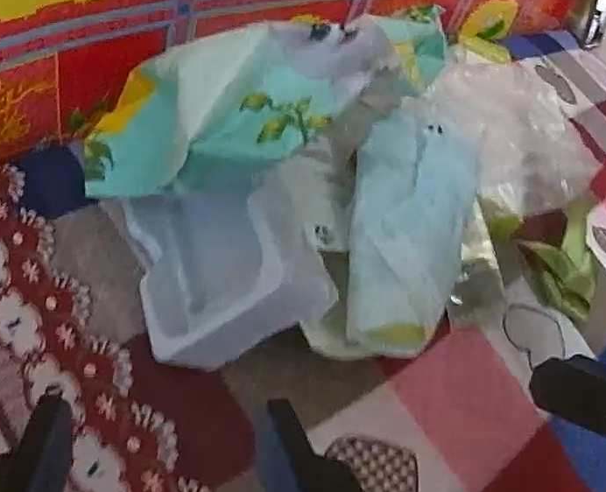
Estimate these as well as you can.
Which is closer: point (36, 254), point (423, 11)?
Point (36, 254), I think.

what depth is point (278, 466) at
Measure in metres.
Point (278, 466) sits about 0.099 m away.

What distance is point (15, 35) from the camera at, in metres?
0.211 m or so.

